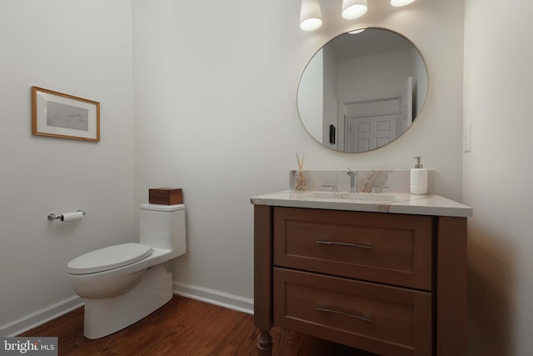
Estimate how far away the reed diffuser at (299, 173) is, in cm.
147.7
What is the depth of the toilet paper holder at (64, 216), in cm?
162.8
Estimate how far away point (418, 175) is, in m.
1.18
